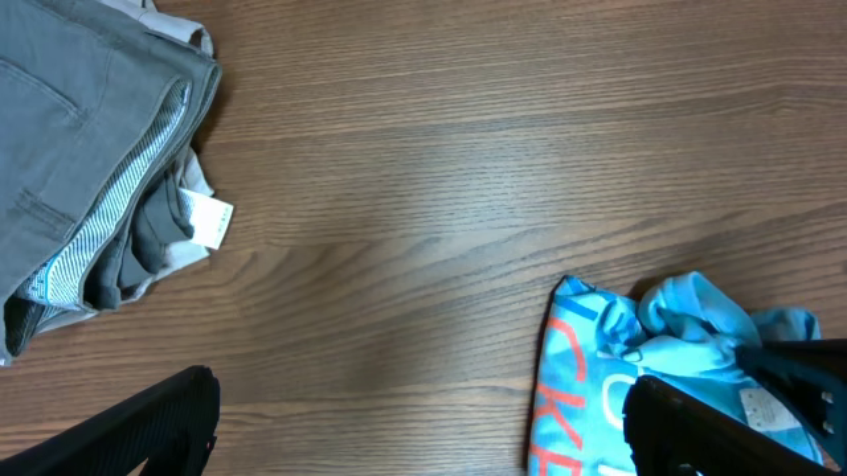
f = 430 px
**Question:** What's the depth to the blue fabric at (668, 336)? Measure in cm.
**Answer:** 30.8 centimeters

**Question:** Must the end effector translate rightward to align with the blue fabric? (Y/N)
**Answer:** Y

